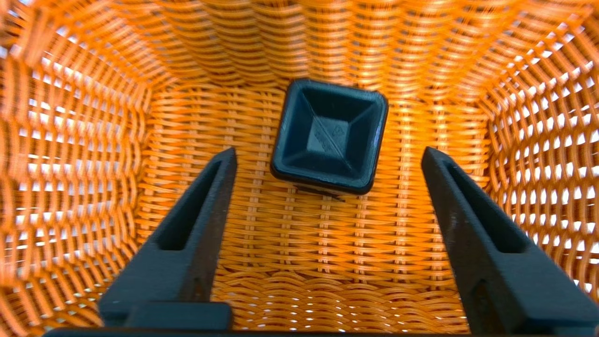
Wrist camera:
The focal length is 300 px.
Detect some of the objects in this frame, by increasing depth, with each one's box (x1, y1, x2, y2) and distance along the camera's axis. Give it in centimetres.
- orange wicker basket: [0, 0, 599, 336], 18.9 cm
- black square cup: [271, 80, 388, 195], 19.3 cm

